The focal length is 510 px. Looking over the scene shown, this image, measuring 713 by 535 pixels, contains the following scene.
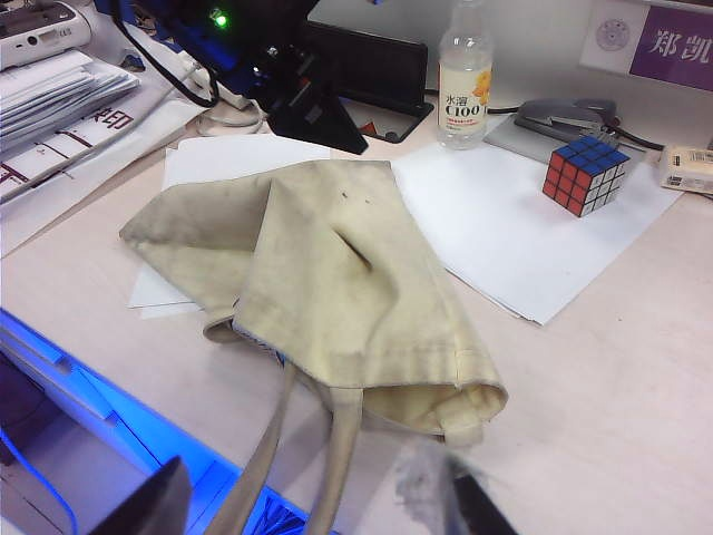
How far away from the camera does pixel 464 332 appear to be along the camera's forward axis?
1.265ft

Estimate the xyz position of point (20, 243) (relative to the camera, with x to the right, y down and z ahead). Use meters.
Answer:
(-0.403, -0.026, 0.599)

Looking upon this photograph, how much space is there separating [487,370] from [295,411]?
0.17m

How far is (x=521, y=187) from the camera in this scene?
2.017 feet

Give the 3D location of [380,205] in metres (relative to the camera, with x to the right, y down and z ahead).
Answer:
(0.018, -0.061, 0.514)

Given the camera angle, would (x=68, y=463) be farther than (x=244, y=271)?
Yes

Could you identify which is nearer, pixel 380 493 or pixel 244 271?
pixel 380 493

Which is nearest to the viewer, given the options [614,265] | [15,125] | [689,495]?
[689,495]

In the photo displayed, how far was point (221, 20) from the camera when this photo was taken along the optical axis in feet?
1.00

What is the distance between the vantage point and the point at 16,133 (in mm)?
680

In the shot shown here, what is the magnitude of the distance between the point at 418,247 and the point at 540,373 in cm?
15.3

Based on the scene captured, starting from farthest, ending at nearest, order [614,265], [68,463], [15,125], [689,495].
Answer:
[68,463] > [15,125] > [614,265] > [689,495]

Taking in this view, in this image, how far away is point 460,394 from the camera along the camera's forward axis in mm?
379

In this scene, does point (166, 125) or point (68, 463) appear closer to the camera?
point (166, 125)

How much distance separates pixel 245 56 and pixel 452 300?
0.24 m

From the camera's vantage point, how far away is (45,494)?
117.1cm

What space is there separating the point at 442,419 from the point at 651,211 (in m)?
0.38

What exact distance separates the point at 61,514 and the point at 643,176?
4.349ft

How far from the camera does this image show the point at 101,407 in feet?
2.74

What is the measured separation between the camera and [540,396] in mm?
428

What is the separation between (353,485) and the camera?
38.7 centimetres

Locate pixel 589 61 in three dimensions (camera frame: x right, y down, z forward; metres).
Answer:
(0.280, -0.252, 0.629)

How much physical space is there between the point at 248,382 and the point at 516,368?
237mm
